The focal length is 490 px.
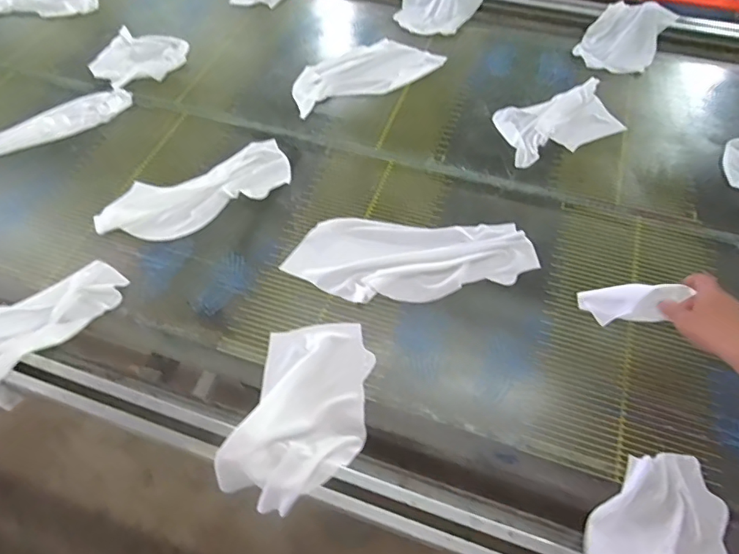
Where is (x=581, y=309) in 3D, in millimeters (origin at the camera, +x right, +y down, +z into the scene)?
(368, 57, 841)

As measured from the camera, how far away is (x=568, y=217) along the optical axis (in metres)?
0.949

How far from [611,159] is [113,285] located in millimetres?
1037

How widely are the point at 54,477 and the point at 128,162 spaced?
1048 mm

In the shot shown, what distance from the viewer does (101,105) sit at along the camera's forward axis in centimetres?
114.3

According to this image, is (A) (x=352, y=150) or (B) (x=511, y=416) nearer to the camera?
(B) (x=511, y=416)

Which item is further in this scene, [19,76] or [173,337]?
[19,76]

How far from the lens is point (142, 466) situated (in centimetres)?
149.9

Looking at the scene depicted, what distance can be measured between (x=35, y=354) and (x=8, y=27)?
110.3cm

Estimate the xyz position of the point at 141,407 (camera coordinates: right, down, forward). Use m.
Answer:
(-0.344, 0.197, 0.745)

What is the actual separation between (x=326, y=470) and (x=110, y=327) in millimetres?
459

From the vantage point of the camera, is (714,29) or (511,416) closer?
(511,416)

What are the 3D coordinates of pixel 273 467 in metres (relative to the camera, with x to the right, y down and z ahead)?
(-0.129, 0.258, 0.666)

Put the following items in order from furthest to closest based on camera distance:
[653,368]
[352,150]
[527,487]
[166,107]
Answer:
[166,107] > [352,150] > [653,368] > [527,487]

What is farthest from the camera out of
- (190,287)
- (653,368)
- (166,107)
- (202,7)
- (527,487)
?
(202,7)

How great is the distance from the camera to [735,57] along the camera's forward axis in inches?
50.53

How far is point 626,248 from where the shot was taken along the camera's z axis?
91.8 cm

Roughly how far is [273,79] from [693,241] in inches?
38.54

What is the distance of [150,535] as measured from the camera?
1.402 metres

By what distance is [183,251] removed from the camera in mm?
922

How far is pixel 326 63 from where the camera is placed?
3.928 ft

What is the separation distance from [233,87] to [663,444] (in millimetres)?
1151

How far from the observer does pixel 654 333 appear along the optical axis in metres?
0.812
